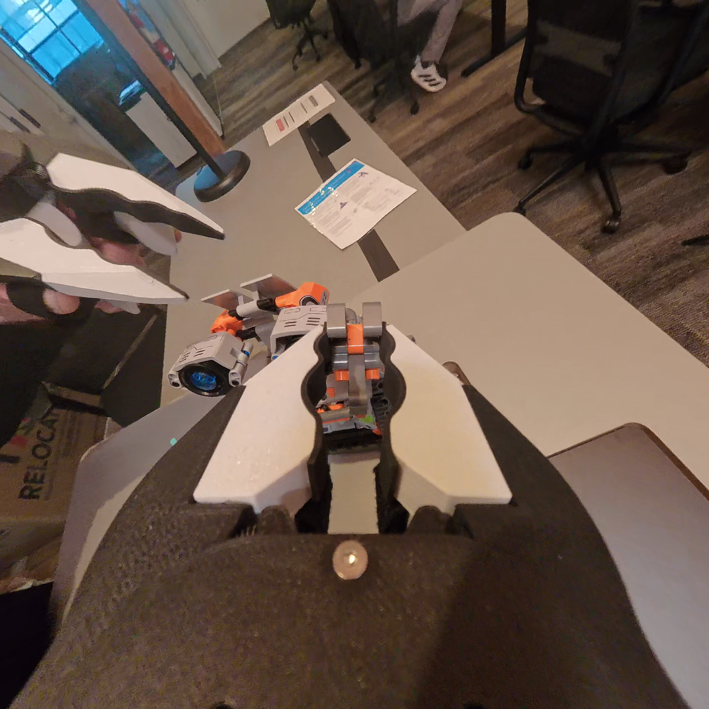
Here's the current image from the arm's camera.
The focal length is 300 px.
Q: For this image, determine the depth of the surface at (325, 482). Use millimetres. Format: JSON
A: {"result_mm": 313}
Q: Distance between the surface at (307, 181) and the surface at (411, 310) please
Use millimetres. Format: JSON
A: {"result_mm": 710}
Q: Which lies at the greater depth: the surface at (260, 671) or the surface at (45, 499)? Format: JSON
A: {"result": "surface at (45, 499)"}
